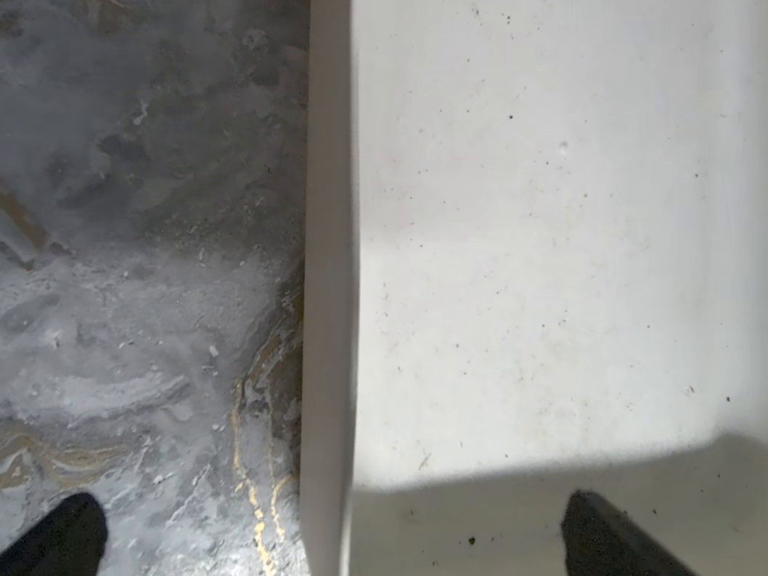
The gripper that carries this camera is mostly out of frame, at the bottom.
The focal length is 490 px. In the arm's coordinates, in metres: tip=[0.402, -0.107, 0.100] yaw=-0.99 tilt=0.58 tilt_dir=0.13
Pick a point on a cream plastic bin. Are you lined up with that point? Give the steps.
Cream plastic bin: at (646, 265)
Spot straight below the gripper: (265, 405)
Gap right in the image ~ 0.179 m
Gap up in the image ~ 0.049 m
Image right, in the arm's axes = (cos(yaw), sin(yaw)) = (cos(-0.99), sin(-0.99)) = (0.549, -0.836)
Image up, in the arm's axes = (-sin(yaw), cos(yaw)) = (0.836, 0.549)
Move = gap right * image right + gap up * image up = 0.179 * (0.549, -0.836) + 0.049 * (0.836, 0.549) = (0.139, -0.123) m
New position = tip + move = (0.402, -0.107) + (0.139, -0.123) = (0.541, -0.230) m
Distance to move = sqrt(0.139**2 + (-0.123)**2) = 0.186 m
Lined up (within 0.02 m)? 0.186 >= 0.02, so no
